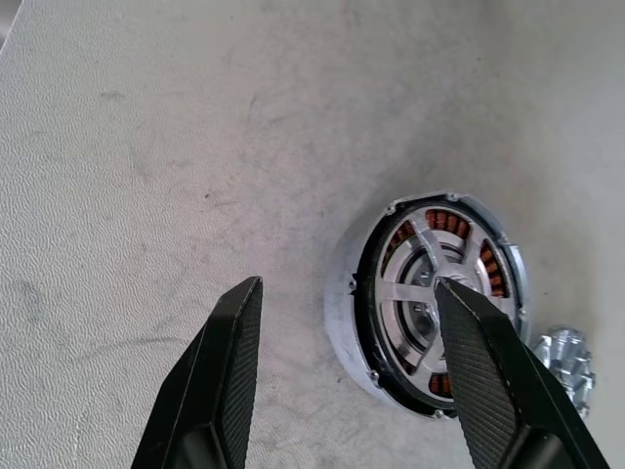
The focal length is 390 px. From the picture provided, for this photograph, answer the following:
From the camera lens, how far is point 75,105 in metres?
0.139

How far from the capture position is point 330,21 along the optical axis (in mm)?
189

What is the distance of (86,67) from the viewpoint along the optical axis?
14.3 cm

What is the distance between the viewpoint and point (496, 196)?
21.2 centimetres

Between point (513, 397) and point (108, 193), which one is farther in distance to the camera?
point (108, 193)

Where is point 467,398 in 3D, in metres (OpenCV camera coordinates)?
(0.035, 0.036, 0.084)

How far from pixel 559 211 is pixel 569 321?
0.065 metres

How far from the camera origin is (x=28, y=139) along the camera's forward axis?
0.132 m

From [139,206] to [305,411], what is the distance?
10.3cm

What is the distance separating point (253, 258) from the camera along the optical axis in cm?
15.5

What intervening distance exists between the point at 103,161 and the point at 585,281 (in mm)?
264

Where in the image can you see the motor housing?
(431, 303)

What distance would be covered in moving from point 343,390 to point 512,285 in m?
0.086

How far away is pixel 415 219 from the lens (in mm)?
151

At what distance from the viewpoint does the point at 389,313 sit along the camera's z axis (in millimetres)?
143

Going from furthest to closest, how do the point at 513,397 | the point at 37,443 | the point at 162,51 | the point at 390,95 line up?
the point at 390,95 → the point at 162,51 → the point at 37,443 → the point at 513,397

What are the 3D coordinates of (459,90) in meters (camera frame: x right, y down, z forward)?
(0.085, -0.080, 0.215)

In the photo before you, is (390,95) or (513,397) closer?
(513,397)
